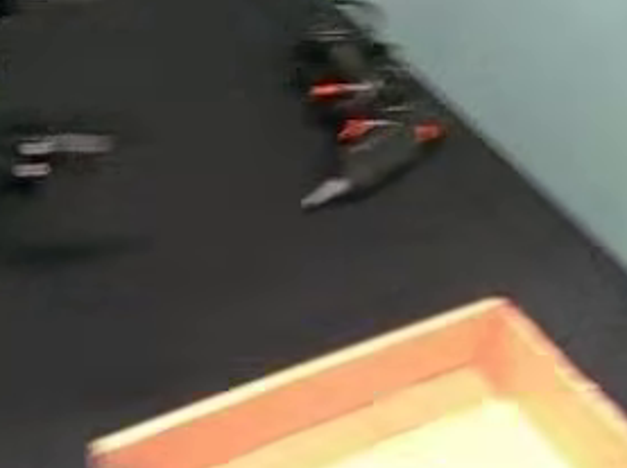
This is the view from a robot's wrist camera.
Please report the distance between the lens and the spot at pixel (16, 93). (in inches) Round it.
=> 21 inches
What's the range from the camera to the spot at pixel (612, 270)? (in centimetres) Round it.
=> 51 centimetres
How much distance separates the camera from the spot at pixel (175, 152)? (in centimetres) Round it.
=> 51 centimetres
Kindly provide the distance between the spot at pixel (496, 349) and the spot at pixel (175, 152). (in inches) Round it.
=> 8 inches
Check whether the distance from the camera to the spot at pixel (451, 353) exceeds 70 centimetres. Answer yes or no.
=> No
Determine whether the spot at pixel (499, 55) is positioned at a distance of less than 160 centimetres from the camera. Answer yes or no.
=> Yes
